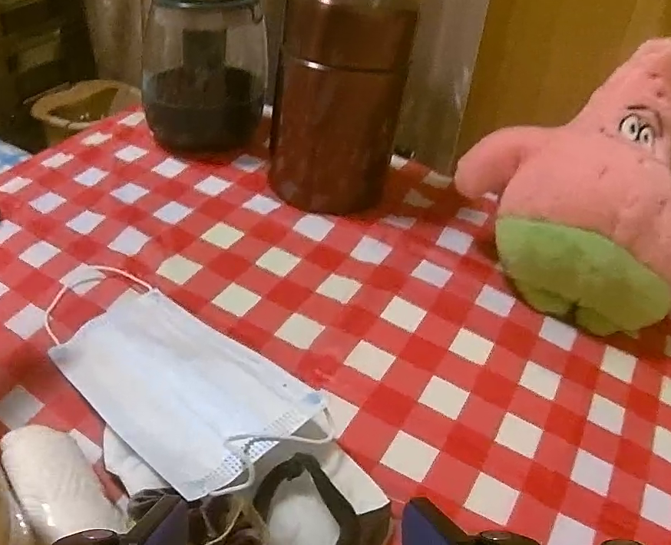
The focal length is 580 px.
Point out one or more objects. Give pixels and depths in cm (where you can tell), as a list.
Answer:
- white cloth (51, 486): 22.8 cm
- brown canister (343, 94): 44.3 cm
- dark glass jar (205, 64)
- light blue face mask (190, 394): 29.0 cm

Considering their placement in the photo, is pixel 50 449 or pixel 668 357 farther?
pixel 668 357

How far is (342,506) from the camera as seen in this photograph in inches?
9.91

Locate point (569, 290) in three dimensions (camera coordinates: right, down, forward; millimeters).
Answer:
(174, 8, 403)

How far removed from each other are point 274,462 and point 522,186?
271 mm

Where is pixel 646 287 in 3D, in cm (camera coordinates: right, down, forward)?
(22.6, 0.2, 37.4)

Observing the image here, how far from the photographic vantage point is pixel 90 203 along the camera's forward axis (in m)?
0.47

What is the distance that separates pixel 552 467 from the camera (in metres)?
0.32

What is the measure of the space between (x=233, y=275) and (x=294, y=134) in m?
0.14

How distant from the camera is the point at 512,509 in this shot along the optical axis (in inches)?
11.49

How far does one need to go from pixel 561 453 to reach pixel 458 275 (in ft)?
0.56

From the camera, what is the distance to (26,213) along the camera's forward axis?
1.482 ft

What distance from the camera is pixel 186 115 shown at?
1.736 feet

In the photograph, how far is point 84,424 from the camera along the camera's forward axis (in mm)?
304

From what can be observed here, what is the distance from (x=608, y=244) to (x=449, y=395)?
0.511ft

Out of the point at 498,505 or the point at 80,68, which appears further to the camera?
the point at 80,68

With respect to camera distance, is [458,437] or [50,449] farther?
[458,437]

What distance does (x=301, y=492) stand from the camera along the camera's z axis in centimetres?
26.4
